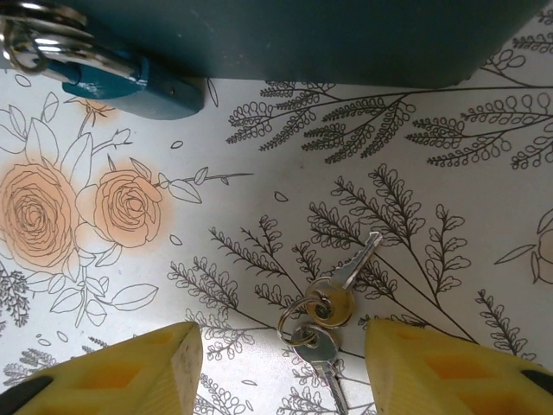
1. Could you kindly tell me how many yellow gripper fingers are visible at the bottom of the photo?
There are two yellow gripper fingers.
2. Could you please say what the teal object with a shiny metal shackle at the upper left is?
It is a padlock.
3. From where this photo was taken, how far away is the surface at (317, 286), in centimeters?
9.6
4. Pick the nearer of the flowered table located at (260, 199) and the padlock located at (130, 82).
padlock
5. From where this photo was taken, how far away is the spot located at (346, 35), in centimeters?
5.9
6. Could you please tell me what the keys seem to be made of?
Metal
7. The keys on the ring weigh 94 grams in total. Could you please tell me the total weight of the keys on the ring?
94 grams
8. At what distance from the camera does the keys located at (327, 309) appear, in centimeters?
9.5
